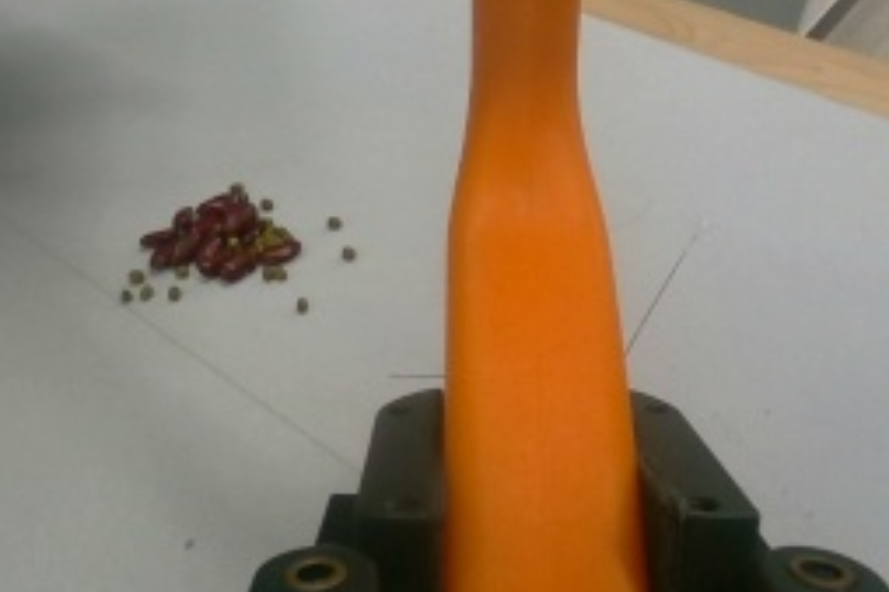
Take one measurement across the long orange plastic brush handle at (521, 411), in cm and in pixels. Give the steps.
Physical size ~ 2.2 cm
Endpoints: (450, 414), (629, 407)
Apparent size = sqrt((629 - 450)**2 + (414 - 407)**2) = 179 px
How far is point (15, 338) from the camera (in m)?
0.261
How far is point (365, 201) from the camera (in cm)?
30.9
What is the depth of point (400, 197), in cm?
31.1
